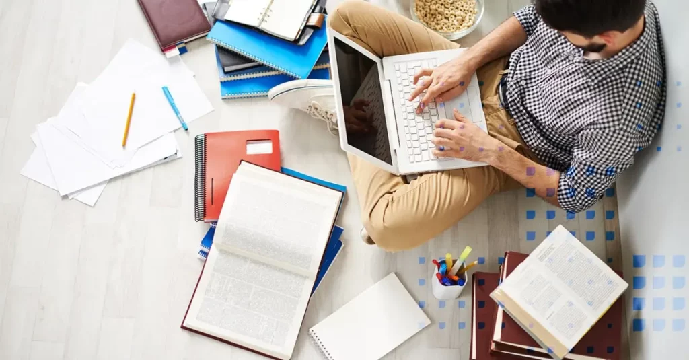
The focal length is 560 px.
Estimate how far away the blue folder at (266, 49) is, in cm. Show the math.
Opposite edges: (207, 38), (326, 37)
True size parallel to the image plane: about 36.9 cm
Size in pixels = sqrt((326 - 207)^2 + (38 - 37)^2) = 119 px
Distance = focal length * true size / size in pixels = 560 * 36.9 / 119 = 173.6 cm
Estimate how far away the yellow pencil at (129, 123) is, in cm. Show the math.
Opposite edges: (134, 91), (123, 148)
True size parallel to the image plane: about 18.4 cm
Size in pixels = sqrt((134 - 123)^2 + (148 - 91)^2) = 58 px
Distance = focal length * true size / size in pixels = 560 * 18.4 / 58 = 177.7 cm
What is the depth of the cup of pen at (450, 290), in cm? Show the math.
Opposite edges: (431, 283), (467, 283)
True size parallel to the image plane: about 9.8 cm
Size in pixels = 467 - 431 = 36 px
Distance = focal length * true size / size in pixels = 560 * 9.8 / 36 = 152.4 cm
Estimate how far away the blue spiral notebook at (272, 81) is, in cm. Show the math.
Opposite edges: (220, 92), (330, 77)
True size parallel to the image plane: about 35.2 cm
Size in pixels = sqrt((330 - 220)^2 + (92 - 77)^2) = 111 px
Distance = focal length * true size / size in pixels = 560 * 35.2 / 111 = 177.6 cm
